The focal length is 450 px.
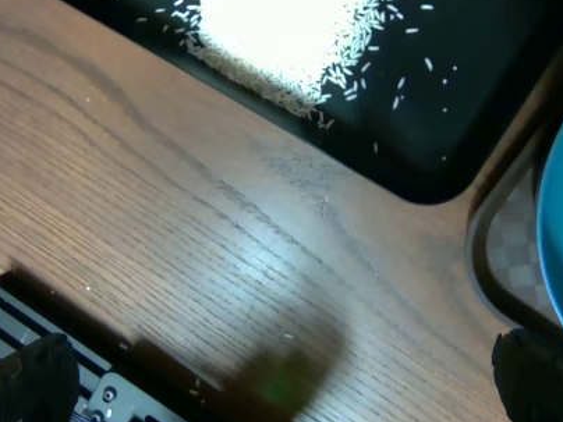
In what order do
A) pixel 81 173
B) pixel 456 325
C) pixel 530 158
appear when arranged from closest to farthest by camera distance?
pixel 530 158
pixel 456 325
pixel 81 173

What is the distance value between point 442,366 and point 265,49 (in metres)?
0.22

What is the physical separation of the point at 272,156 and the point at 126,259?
123 mm

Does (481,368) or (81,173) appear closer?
(481,368)

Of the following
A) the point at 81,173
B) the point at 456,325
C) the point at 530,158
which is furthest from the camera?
the point at 81,173

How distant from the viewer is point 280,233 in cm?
28.2

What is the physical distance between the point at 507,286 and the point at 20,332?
1.029 ft

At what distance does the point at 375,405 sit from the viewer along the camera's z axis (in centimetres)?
28.7

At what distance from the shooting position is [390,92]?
0.25m

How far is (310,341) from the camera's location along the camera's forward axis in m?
0.29

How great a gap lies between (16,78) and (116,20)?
8.5cm

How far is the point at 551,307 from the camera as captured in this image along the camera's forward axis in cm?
25.7

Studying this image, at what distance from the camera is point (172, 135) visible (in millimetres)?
286

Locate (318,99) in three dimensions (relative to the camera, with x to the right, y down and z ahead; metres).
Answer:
(0.021, -0.065, 0.261)

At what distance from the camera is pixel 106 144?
11.64 inches

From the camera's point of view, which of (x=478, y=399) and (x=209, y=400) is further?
(x=209, y=400)

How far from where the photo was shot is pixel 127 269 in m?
0.31

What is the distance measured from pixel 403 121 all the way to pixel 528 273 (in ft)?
0.37

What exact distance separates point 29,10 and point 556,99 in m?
0.33

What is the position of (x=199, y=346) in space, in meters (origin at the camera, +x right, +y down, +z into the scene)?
(-0.054, 0.090, 0.304)

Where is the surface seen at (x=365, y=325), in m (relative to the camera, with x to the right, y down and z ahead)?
(0.052, 0.070, 0.280)

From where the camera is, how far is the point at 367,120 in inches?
10.14

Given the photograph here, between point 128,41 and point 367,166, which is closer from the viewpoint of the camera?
point 367,166
